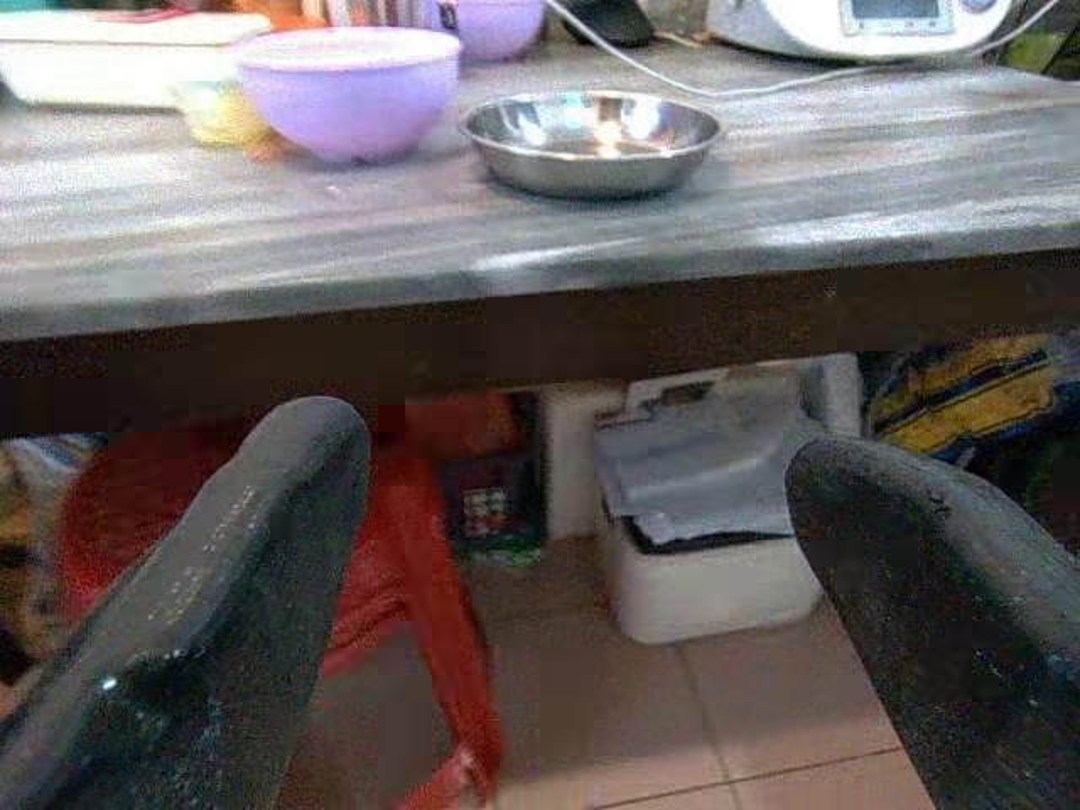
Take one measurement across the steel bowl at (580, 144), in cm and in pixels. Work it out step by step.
Physical size ≈ 12.5 cm
Endpoints: (472, 140), (708, 149)
Apparent size = sqrt((708 - 472)^2 + (149 - 140)^2) = 236 px
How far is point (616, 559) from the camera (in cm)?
91.8
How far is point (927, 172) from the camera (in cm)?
40.6
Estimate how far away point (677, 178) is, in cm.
36.9
